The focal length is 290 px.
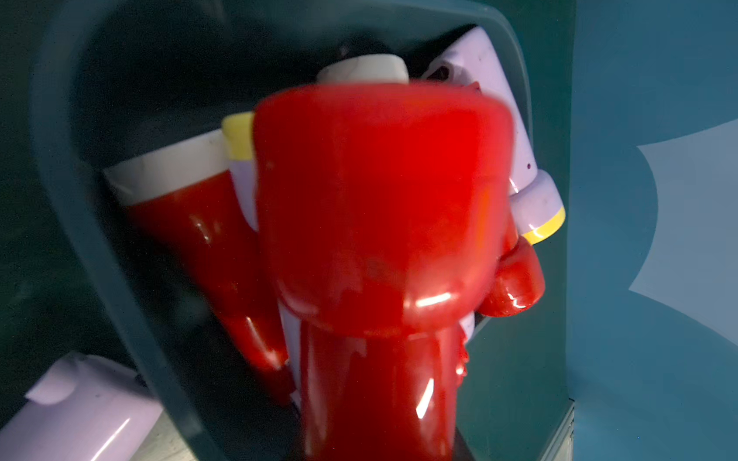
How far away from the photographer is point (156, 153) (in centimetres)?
9.6

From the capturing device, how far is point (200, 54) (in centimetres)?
10.9

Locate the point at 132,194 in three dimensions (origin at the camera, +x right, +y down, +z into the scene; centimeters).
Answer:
(-7.7, -1.1, 9.7)

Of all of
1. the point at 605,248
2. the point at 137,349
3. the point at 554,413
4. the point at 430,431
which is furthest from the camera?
the point at 554,413

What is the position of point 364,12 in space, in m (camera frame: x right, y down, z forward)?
(-0.002, -0.078, 0.118)

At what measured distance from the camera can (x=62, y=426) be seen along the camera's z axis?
0.309 feet

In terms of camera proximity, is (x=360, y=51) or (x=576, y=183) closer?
(x=360, y=51)

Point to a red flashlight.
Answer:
(380,212)

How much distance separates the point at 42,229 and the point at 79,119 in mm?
59

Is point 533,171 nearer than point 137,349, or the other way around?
point 137,349

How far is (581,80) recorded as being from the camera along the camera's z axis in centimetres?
43.1

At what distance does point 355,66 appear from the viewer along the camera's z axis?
138mm

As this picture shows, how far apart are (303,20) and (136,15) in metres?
0.05

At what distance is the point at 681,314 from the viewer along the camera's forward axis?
42.3 centimetres

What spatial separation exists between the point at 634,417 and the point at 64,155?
0.77 m

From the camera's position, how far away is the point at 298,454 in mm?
72

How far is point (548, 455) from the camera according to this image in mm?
510

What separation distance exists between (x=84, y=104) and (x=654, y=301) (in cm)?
64.5
